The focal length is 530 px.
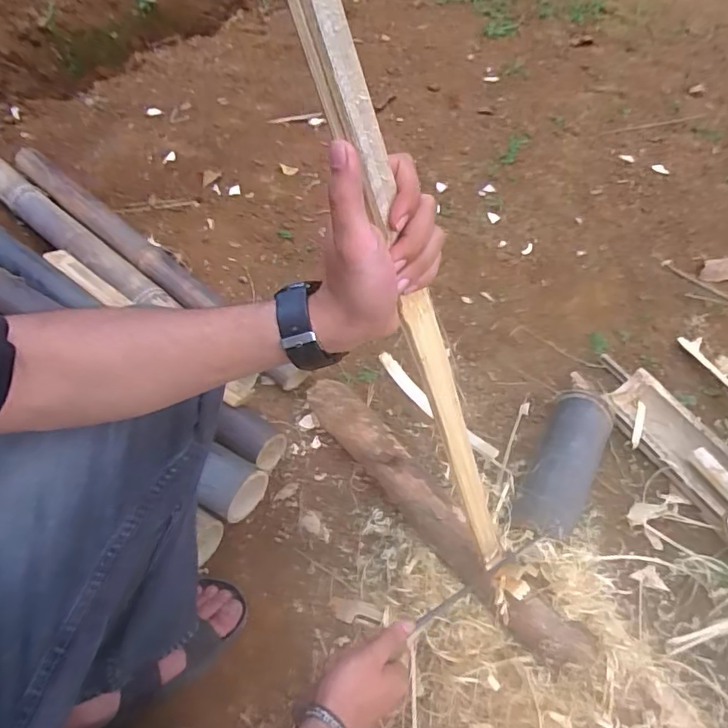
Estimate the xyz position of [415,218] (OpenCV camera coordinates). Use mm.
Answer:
(31, -89, 322)

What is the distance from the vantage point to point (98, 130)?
1.409 meters

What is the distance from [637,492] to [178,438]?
67.3cm

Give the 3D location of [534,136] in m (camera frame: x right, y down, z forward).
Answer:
(0.433, -0.577, 1.334)

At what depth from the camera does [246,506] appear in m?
0.730

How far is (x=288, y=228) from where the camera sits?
1135 millimetres

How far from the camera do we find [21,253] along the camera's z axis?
99.8cm

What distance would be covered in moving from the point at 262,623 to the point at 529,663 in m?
0.330

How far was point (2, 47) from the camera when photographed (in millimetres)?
1804

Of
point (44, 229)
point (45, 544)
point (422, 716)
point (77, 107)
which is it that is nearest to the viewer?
point (45, 544)

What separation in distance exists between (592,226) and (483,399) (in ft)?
1.702

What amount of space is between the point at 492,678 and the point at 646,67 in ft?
5.220

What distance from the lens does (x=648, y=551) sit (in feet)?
2.405

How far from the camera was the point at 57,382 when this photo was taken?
0.358 meters

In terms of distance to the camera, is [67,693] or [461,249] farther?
[461,249]

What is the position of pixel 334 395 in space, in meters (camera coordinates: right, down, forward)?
(-0.046, 0.050, 0.827)

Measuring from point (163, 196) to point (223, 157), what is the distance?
0.183 m

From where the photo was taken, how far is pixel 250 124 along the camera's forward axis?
4.571 ft

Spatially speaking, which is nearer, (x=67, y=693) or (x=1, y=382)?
(x=1, y=382)

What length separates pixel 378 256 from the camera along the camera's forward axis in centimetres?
29.7

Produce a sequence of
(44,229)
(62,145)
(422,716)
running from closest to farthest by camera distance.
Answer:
(422,716) → (44,229) → (62,145)

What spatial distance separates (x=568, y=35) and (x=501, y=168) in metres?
0.672

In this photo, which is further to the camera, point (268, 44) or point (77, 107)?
point (268, 44)
